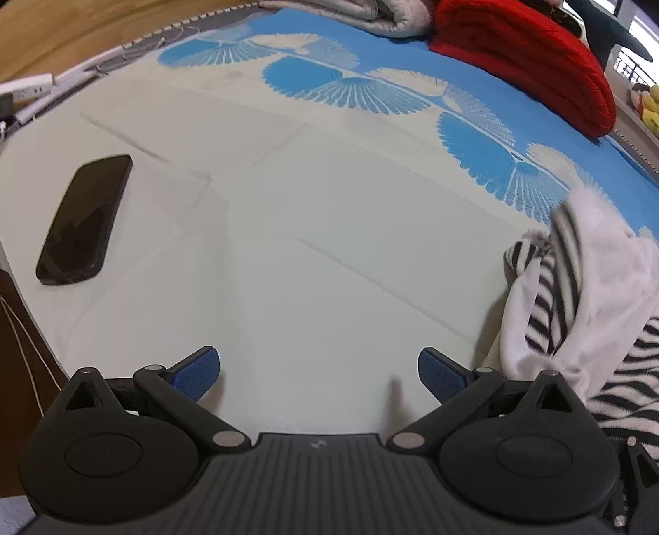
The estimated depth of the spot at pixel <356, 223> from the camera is 26.4 cm.
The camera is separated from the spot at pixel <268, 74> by 42.0 cm.
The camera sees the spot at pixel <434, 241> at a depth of 26.4 cm.
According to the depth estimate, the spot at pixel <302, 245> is 24.3 cm from the camera.
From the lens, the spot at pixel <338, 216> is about 26.5 cm away.
